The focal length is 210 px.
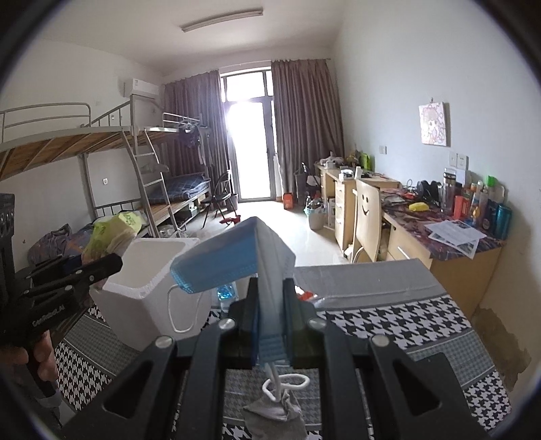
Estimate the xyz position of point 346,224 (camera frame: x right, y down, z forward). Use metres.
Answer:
(0.689, -0.053, 1.802)

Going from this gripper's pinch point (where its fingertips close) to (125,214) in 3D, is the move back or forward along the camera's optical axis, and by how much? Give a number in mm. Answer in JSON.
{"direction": "forward", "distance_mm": 43}

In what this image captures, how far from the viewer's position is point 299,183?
3238 millimetres

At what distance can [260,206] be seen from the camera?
12.222 ft

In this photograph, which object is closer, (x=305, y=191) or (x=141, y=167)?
(x=141, y=167)

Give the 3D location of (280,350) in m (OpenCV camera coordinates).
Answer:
(0.004, 0.054, 0.082)

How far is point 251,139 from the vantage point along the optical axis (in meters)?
3.631

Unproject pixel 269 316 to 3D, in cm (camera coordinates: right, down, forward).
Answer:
(-0.1, 4.0, 9.2)

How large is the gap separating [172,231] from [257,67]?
3.226 m

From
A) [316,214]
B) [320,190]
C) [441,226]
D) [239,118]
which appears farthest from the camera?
[239,118]

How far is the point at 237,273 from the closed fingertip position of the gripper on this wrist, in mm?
31

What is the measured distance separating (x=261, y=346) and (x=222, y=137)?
3.879m

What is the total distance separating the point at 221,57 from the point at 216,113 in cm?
124.4

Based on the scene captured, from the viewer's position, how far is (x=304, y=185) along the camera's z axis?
10.557 feet

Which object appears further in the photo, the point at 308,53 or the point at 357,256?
the point at 308,53

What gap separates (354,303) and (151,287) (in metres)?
0.377

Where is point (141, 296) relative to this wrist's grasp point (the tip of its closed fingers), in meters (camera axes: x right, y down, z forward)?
(-0.163, 0.046, 0.085)

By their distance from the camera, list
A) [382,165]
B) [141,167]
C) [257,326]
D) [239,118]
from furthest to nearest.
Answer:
[239,118], [382,165], [141,167], [257,326]

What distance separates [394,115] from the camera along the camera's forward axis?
145.3 cm

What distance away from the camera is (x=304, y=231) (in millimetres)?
2609

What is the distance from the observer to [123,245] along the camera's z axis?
16.4cm

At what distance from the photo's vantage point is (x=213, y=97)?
10.375ft

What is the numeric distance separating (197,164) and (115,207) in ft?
6.247

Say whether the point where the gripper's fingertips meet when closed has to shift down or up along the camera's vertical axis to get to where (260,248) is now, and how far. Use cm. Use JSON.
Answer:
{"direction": "up", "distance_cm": 2.6}

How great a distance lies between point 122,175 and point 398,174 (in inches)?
139.97

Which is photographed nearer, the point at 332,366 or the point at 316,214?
the point at 332,366

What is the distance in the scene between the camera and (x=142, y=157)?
1627mm
